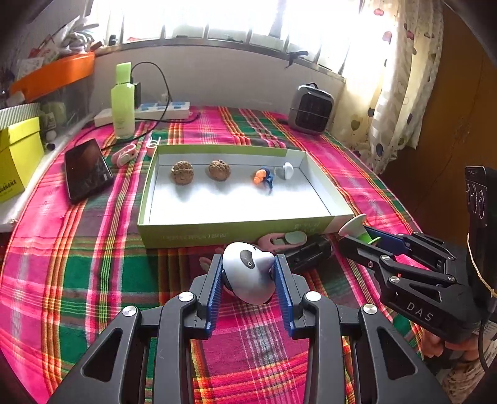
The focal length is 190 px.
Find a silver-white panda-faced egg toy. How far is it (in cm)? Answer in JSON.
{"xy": [248, 273], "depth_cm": 10.6}
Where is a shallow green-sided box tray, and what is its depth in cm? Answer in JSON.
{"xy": [217, 235], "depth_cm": 17.4}
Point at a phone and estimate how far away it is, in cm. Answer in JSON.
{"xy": [87, 169], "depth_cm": 20.8}
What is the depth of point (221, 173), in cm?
24.4
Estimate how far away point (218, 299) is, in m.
0.091
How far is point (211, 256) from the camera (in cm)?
17.9
